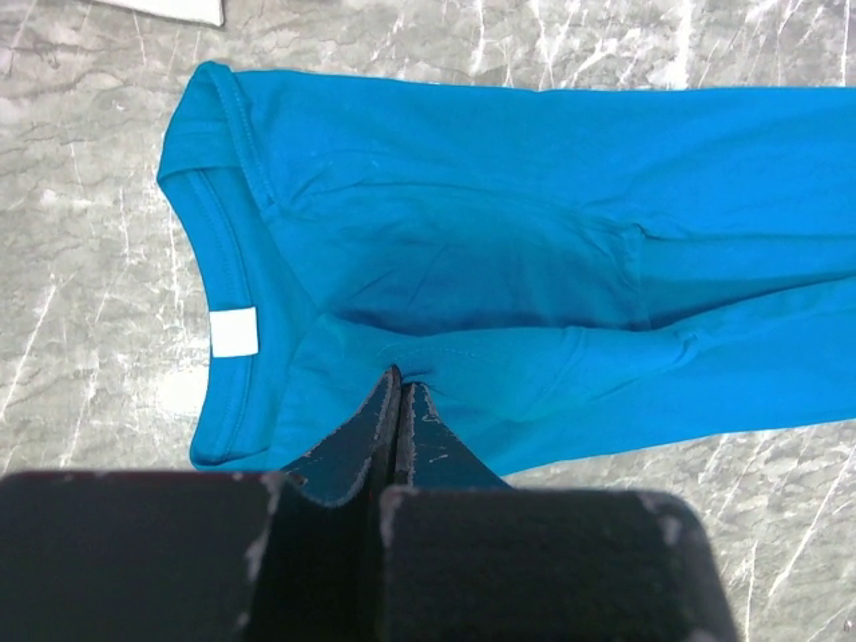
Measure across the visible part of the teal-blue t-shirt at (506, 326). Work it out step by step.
True size ~ 22.1 cm
Endpoints: (505, 472), (510, 90)
Size in the image = sqrt((510 - 505)**2 + (472 - 90)**2) = 382 px
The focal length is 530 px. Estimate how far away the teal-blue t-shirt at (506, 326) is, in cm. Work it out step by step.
Distance = focal length * true size / size in the image = 530 * 22.1 / 382 = 30.7 cm
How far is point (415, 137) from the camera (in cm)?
27.8
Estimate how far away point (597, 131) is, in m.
0.30
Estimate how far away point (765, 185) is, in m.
0.32
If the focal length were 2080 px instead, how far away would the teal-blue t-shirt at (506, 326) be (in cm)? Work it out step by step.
Distance = focal length * true size / size in the image = 2080 * 22.1 / 382 = 120.3 cm
